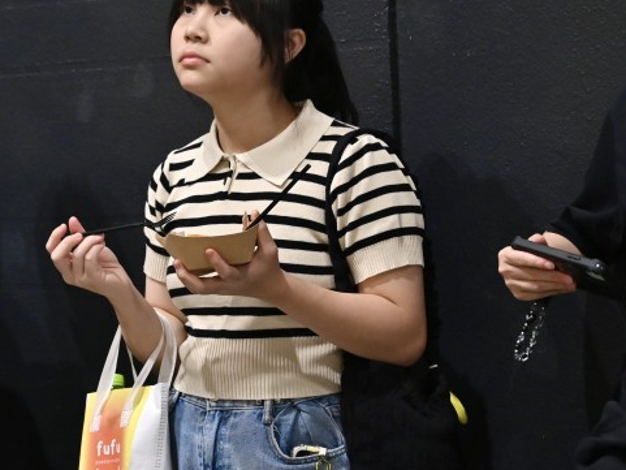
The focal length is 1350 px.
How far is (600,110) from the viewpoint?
250cm

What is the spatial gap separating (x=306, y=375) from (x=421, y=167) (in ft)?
1.92

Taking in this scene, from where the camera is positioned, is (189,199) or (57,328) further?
(57,328)

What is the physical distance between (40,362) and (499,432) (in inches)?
39.8

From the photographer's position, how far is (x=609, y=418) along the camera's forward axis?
2.06 metres

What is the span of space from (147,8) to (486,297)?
0.93 metres

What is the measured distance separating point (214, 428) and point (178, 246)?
36 centimetres

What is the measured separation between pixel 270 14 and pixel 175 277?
0.48m

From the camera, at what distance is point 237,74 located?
2.21 m

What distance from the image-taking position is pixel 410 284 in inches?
86.4

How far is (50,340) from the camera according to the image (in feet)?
9.54

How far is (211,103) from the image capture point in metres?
2.30

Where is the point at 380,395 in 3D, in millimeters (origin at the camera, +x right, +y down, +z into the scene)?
(109, 259, 2189)

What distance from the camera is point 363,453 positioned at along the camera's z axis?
2.16 m

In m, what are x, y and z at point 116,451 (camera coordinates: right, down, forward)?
(-0.33, 0.36, 2.23)

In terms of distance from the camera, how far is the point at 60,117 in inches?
114

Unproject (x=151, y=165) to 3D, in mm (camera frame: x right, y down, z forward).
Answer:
(-339, -145, 2814)

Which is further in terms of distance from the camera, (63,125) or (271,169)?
(63,125)

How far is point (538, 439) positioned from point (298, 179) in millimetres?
729

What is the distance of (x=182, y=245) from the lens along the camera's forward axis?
200 centimetres

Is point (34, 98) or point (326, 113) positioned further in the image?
point (34, 98)
